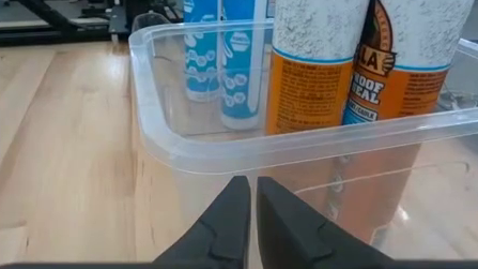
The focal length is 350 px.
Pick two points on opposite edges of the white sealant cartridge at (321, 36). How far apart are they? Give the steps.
Real span ≈ 4.3 cm
Endpoints: (273, 32), (358, 40)
Span in pixels = √((358 − 273)² + (40 − 32)²) = 85 px
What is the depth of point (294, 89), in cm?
18.9
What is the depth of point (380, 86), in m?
0.18
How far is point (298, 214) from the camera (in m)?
0.08
